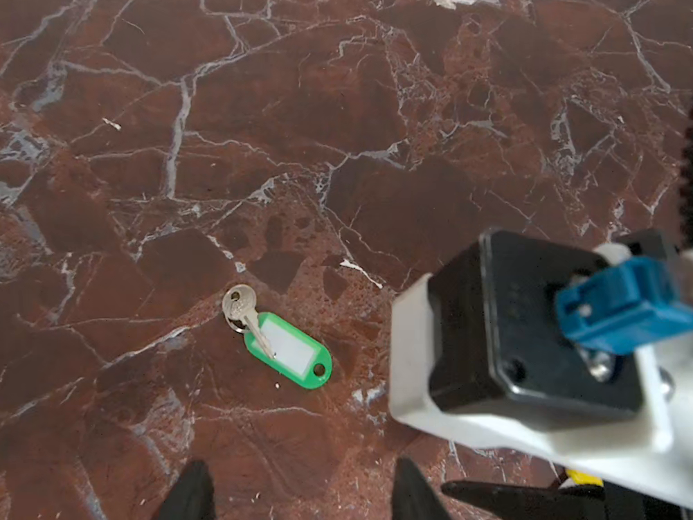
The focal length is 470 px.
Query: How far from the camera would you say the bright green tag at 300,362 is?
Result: 237 mm
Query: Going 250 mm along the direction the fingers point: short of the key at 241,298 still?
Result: no
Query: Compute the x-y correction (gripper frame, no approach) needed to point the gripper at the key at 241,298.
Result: left by 29 mm and down by 57 mm
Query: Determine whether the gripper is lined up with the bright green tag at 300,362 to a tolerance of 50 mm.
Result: no
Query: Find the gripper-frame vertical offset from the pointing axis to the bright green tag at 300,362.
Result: down by 79 mm
